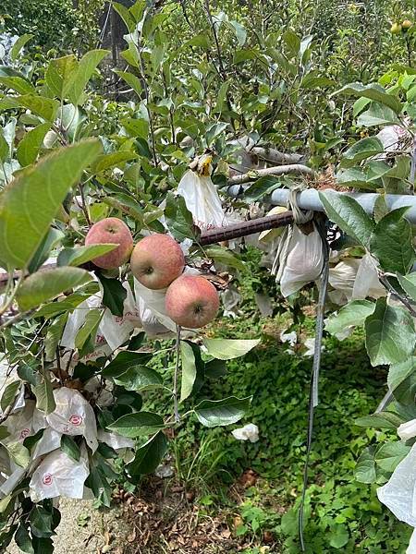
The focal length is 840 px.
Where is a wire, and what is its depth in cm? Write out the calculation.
Pixel: (314, 376)
Edges: (300, 547), (323, 226)
Span in pixels = sqrt((323 - 300)^2 + (547 - 226)^2) = 322 px
Physical span: about 60.3 cm
Depth = focal length * physical span / span in pixels = 840 * 60.3 / 322 = 157.3 cm
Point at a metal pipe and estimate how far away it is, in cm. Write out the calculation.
Pixel: (245, 228)
Edges: (199, 240), (292, 216)
Span in pixels = sqrt((292 - 199)^2 + (240 - 216)^2) = 96 px
Physical span: about 15.8 cm
Depth = focal length * physical span / span in pixels = 840 * 15.8 / 96 = 138.2 cm
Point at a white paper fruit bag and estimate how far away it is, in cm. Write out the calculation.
Pixel: (201, 195)
Edges: (194, 161), (211, 228)
Span in pixels = sqrt((211 - 194)^2 + (228 - 161)^2) = 69 px
Physical span: about 12.8 cm
Depth = focal length * physical span / span in pixels = 840 * 12.8 / 69 = 155.8 cm
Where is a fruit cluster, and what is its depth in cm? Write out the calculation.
Pixel: (158, 270)
Edges: (96, 222), (215, 315)
Span in pixels = sqrt((215 - 96)^2 + (315 - 222)^2) = 151 px
Physical span: about 22.5 cm
Depth = focal length * physical span / span in pixels = 840 * 22.5 / 151 = 125.2 cm
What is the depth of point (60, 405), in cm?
152.7
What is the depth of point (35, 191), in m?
0.78
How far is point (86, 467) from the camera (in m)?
1.56
